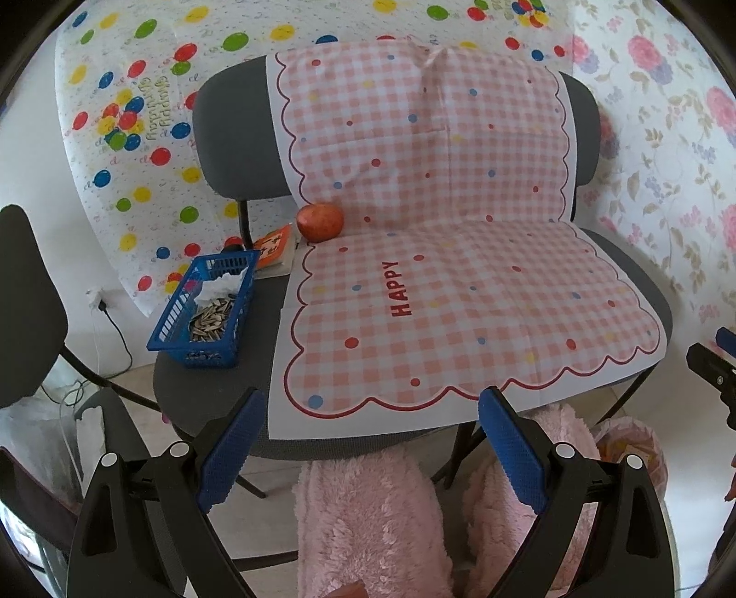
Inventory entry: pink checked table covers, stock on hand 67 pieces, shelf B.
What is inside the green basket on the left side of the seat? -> The basket is blue, not green, and it holds striped seeds and some crumpled white material.
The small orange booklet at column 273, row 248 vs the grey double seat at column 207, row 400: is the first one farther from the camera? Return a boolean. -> True
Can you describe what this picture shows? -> A dark grey seat is draped with a pink checked cloth, with a round reddish fruit and a blue basket on it, while two dark gripper jaws with blue pads reach in from below.
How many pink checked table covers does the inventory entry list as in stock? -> 67 pieces
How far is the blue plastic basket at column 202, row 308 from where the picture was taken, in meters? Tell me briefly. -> 0.324m, roughly.
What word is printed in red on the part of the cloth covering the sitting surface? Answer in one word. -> Happy
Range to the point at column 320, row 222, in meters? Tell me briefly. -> It's about 0.446m away.
